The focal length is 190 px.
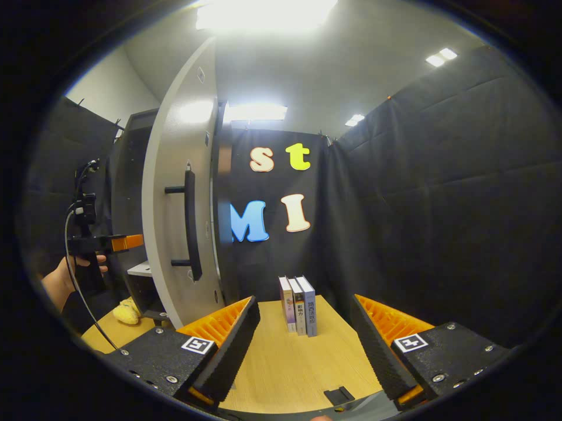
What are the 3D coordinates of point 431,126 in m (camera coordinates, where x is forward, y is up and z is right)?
(0.487, 0.391, 0.577)

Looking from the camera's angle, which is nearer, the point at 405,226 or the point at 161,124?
the point at 161,124

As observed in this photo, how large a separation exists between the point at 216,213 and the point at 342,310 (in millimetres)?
1018

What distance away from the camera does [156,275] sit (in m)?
0.163

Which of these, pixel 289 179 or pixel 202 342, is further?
pixel 289 179

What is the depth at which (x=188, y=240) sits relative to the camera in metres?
0.196

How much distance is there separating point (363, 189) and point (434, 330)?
3.402 ft

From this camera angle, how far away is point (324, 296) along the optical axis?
43.43 inches

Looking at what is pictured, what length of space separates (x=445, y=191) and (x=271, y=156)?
1.144 m

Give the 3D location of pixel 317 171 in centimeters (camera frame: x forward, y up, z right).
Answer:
(136.2, 34.0, 26.7)

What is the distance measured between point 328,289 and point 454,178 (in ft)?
3.476

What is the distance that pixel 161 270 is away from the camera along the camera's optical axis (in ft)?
0.544

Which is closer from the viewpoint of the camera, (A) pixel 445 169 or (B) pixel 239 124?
(A) pixel 445 169

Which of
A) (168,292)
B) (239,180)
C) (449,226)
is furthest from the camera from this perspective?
(239,180)

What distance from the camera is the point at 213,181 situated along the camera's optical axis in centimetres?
50.5

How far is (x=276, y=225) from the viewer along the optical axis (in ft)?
3.891

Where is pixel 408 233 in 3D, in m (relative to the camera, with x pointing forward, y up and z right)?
(0.643, -0.106, 0.530)

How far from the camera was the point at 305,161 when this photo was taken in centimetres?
137.3

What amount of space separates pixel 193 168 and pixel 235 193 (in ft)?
2.866

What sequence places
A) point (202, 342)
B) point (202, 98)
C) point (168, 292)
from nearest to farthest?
point (202, 342), point (168, 292), point (202, 98)

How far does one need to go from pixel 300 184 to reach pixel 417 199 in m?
0.821

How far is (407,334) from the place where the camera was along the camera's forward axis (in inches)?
2.52

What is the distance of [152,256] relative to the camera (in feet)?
0.538
